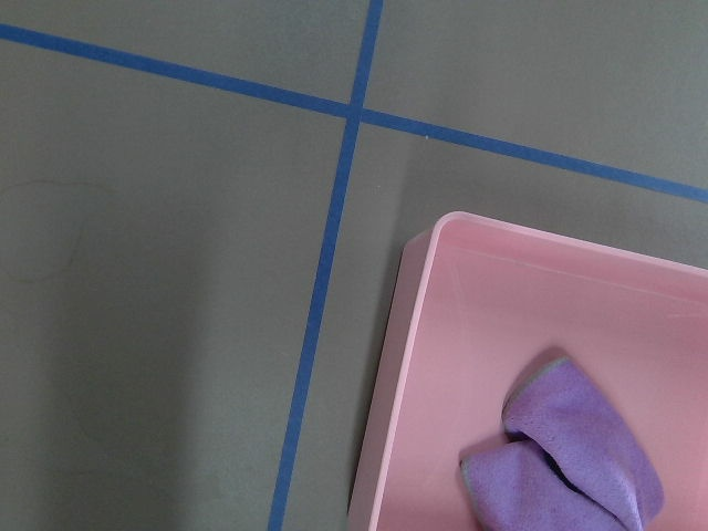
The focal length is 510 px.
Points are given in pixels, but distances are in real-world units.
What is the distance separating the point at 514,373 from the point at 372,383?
11.1 centimetres

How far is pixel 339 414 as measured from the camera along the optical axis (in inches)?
14.89

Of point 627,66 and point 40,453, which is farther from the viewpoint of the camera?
point 627,66

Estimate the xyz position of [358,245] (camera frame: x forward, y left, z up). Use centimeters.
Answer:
(37.9, -0.3, 1.4)

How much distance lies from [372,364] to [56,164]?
0.855ft

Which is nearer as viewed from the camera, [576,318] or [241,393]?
[241,393]

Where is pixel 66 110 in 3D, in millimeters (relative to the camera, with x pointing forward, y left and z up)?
(347, 196, 104)

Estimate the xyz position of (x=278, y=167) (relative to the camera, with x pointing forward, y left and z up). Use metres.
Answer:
(0.370, 0.056, 0.070)

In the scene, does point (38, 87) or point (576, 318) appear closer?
point (38, 87)

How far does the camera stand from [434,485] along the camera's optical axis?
386 millimetres

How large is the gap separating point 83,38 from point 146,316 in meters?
0.195

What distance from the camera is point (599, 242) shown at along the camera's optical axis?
40.8 cm

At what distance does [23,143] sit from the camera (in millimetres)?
343

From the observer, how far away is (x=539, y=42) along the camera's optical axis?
39.7 cm

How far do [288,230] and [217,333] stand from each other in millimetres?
89

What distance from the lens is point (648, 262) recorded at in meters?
0.302

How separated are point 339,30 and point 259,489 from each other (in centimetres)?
34.0

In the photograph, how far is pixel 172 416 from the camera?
0.361m

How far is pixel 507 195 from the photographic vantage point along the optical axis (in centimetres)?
39.5

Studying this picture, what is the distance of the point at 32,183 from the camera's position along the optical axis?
345 millimetres

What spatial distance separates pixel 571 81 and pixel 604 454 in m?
0.277
